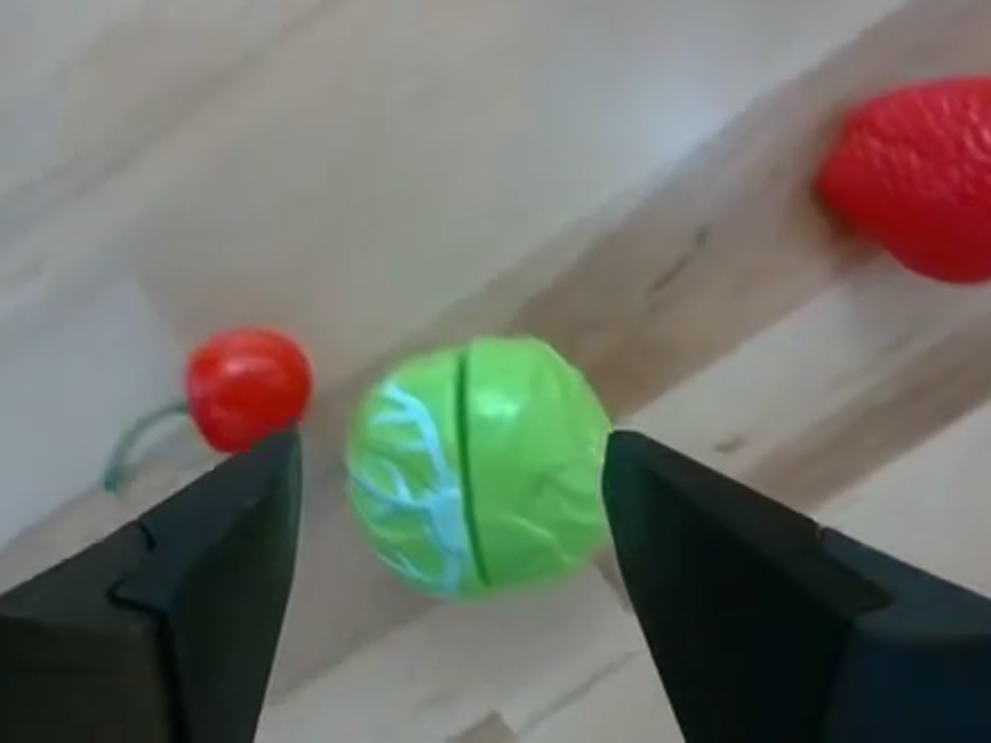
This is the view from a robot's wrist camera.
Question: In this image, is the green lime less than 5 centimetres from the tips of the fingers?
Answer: Yep

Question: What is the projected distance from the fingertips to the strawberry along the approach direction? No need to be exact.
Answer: 4 centimetres

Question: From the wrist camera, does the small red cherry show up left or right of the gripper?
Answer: Left

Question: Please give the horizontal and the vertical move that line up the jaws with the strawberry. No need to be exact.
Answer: Right: 9 centimetres / up: 4 centimetres

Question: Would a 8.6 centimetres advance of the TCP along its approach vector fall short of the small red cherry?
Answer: Nope

